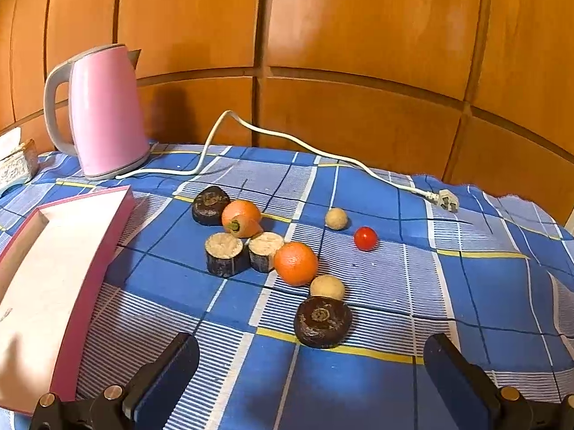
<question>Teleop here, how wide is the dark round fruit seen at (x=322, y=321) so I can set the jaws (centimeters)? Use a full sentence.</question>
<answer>Measured across, the dark round fruit seen at (x=322, y=321) comes to 3.9 centimeters.</answer>
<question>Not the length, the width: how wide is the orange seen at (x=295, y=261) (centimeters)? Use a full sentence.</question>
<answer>The real-world width of the orange seen at (x=295, y=261) is close to 3.4 centimeters.</answer>
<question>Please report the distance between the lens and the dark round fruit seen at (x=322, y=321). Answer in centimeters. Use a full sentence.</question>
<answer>The dark round fruit seen at (x=322, y=321) has a depth from the camera of 18.8 centimeters.</answer>
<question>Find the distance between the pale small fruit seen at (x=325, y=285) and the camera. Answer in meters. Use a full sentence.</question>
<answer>In this image, the depth of the pale small fruit seen at (x=325, y=285) is roughly 0.219 meters.</answer>
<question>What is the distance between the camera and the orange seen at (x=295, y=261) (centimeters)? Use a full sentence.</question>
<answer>From where the picture was taken, the orange seen at (x=295, y=261) is about 22.2 centimeters away.</answer>
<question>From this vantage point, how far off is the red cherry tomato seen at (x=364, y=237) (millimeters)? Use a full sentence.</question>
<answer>The distance from the camera to the red cherry tomato seen at (x=364, y=237) is 279 millimeters.</answer>
